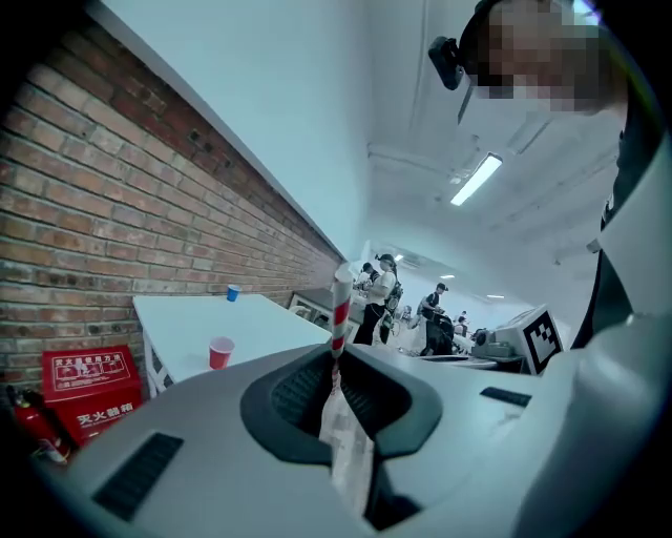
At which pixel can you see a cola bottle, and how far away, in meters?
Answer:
Cola bottle not found.
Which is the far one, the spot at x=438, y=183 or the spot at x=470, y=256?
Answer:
The spot at x=470, y=256.
